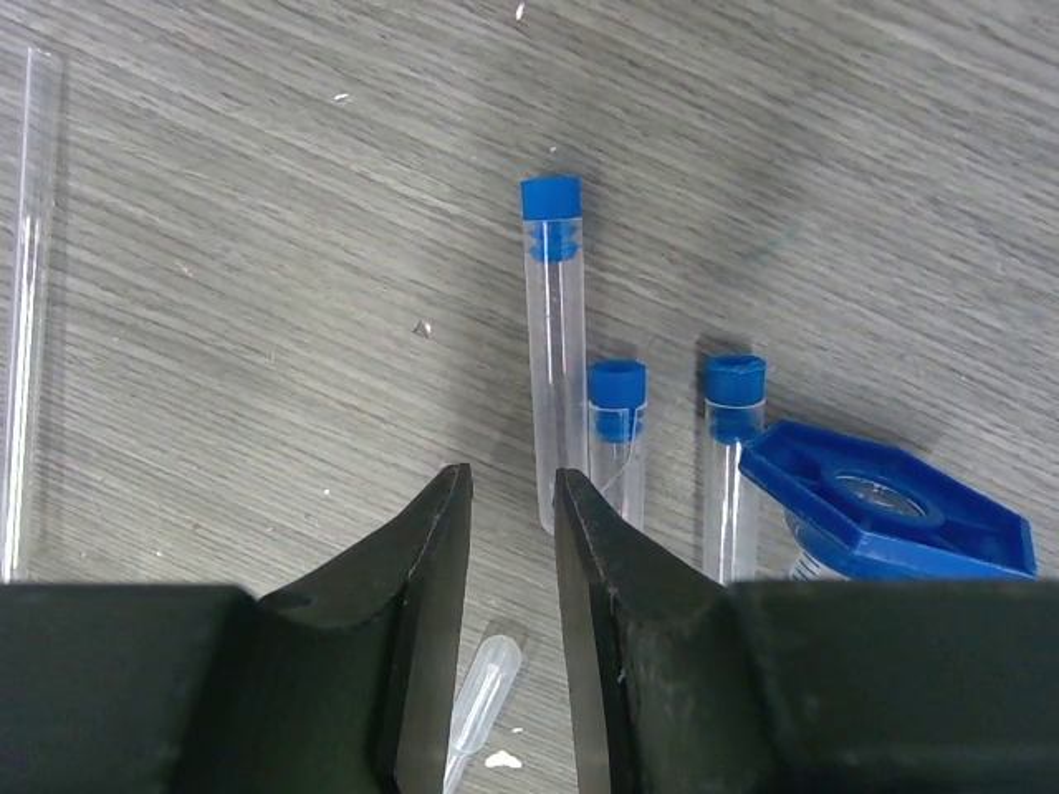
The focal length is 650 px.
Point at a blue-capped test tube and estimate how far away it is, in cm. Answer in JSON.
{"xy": [550, 199], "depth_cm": 13.5}
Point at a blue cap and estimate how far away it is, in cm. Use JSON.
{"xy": [877, 513], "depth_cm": 11.5}
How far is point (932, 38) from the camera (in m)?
0.128
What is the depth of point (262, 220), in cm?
15.2
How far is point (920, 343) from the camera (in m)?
0.146
